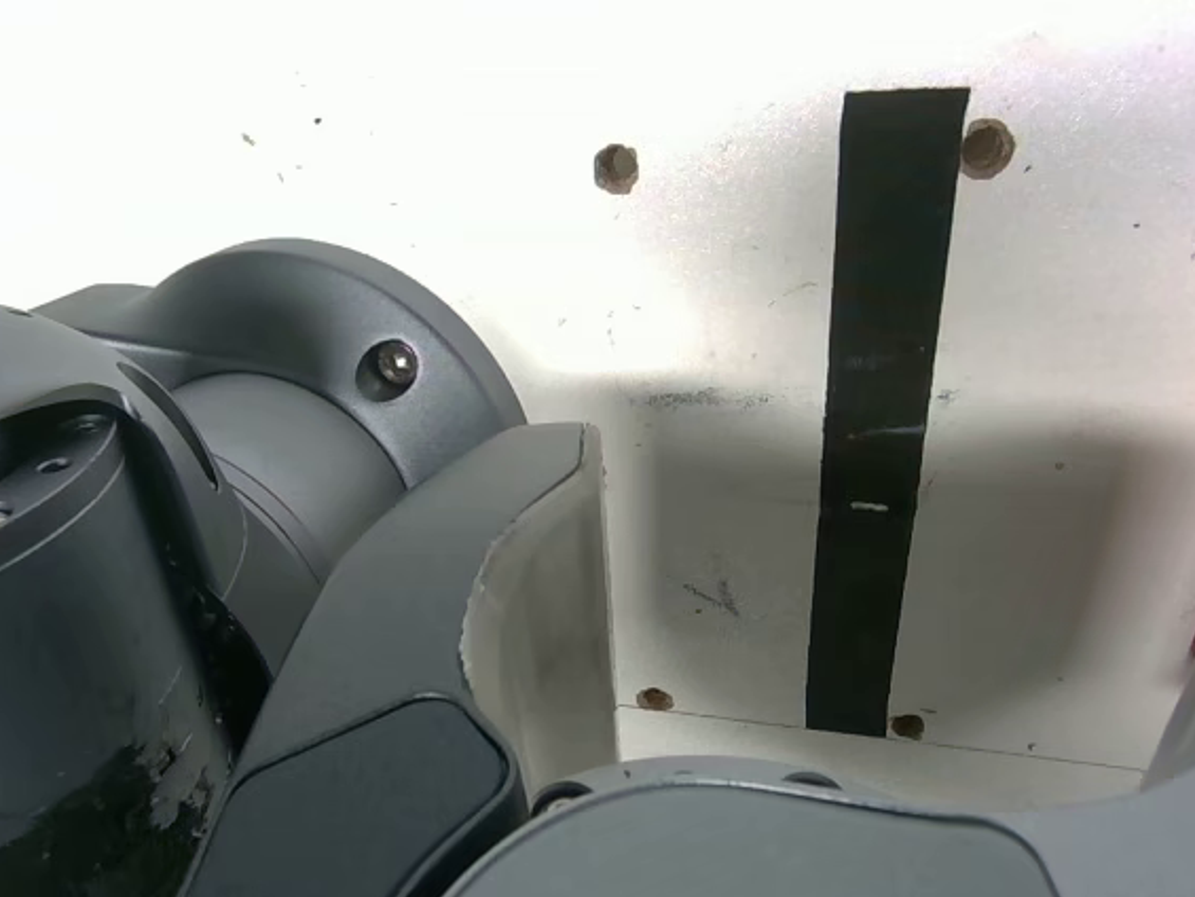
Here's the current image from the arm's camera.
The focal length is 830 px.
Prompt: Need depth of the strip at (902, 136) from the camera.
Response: 14.1 centimetres

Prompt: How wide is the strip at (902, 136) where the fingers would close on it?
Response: 1.9 centimetres

